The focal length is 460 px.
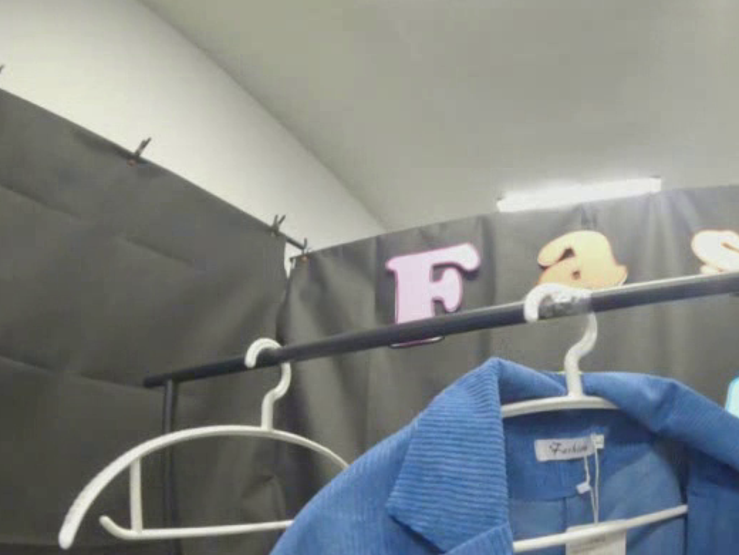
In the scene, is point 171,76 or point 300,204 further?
point 300,204

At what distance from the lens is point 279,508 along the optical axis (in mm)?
997

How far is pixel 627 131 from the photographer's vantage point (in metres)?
2.385

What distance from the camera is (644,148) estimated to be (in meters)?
2.457

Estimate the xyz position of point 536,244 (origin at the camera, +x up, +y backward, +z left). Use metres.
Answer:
(0.117, -1.197, -0.453)

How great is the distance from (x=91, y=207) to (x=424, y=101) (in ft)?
6.564

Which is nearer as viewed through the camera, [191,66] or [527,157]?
[191,66]

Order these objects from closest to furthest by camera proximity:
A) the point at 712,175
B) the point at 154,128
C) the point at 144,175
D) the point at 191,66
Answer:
the point at 144,175, the point at 154,128, the point at 191,66, the point at 712,175

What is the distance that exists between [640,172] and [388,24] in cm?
196.2

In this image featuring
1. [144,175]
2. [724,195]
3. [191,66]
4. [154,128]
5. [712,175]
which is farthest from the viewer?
[712,175]

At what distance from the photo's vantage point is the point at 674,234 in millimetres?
959

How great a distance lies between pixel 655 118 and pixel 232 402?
9.037 ft

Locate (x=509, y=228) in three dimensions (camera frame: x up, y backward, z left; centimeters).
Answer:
(17.3, -128.2, -40.0)

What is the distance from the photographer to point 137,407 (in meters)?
0.900

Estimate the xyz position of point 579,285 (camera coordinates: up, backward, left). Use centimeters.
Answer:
(-0.7, -104.6, -51.5)

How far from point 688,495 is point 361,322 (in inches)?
42.35

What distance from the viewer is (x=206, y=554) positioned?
0.812m

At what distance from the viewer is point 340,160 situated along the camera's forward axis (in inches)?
117.33

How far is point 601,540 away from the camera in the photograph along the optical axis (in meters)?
0.226

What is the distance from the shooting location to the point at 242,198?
6.875ft

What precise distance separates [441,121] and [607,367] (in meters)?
2.190

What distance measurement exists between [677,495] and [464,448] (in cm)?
19.4
